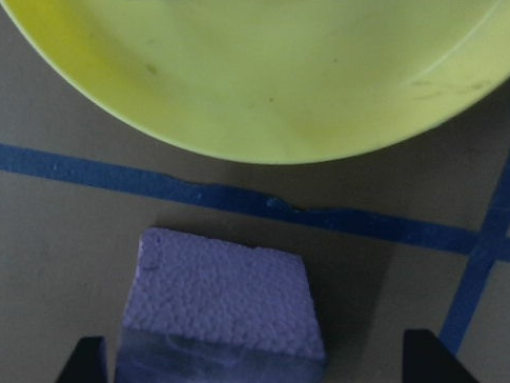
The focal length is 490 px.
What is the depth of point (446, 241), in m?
0.181
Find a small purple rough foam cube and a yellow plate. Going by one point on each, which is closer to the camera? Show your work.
Small purple rough foam cube: pixel (220, 331), depth ≈ 13.1 cm
Yellow plate: pixel (340, 62), depth ≈ 15.7 cm
Compare the depths: 13.1 < 15.7
Closer: small purple rough foam cube
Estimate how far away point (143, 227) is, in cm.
18.2
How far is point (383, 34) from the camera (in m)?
0.154
